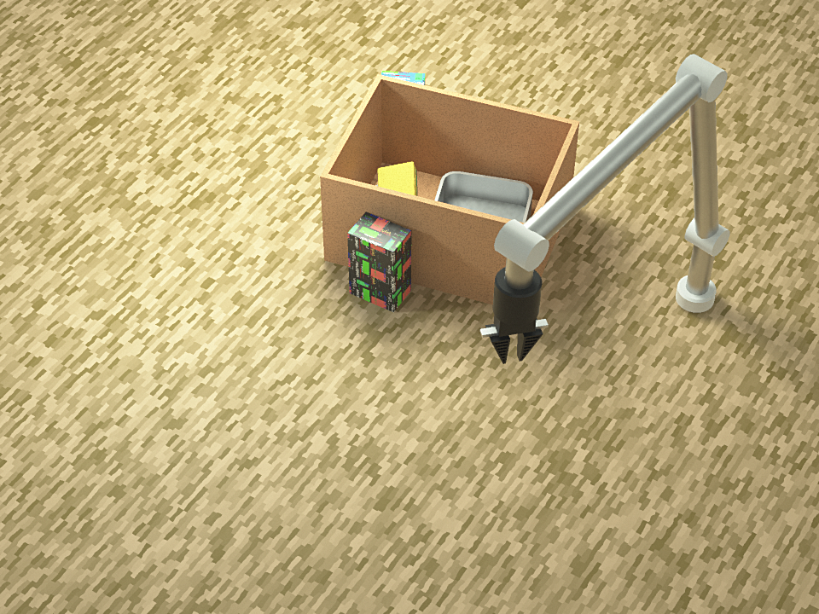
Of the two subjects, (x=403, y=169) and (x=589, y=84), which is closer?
(x=403, y=169)

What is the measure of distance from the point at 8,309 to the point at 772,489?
4.632ft

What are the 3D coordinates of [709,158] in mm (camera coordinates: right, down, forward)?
(492, -244, 2730)

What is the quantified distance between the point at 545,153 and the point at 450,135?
0.192 metres

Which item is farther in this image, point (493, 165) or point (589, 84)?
point (589, 84)

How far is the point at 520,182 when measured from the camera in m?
3.209

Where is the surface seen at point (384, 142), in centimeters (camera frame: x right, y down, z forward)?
(-5.0, -32.5, 329.2)

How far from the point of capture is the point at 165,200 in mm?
3262

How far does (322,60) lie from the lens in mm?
3549

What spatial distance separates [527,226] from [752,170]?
1.057 m

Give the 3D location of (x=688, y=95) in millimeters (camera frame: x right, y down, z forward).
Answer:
(426, -324, 2543)

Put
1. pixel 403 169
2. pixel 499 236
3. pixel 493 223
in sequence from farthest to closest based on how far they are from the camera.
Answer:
pixel 403 169, pixel 493 223, pixel 499 236

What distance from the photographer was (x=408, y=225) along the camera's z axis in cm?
300.6

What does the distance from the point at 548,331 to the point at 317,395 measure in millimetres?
443

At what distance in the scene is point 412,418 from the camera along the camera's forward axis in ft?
9.528

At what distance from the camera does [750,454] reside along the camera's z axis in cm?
285.4

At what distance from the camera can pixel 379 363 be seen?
298.7 centimetres

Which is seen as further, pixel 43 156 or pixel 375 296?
pixel 43 156

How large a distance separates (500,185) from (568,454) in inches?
24.40

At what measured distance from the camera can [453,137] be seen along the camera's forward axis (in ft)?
10.556

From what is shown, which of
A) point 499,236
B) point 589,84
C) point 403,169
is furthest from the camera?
point 589,84

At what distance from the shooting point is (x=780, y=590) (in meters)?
2.673

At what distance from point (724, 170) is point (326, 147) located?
80.1 cm
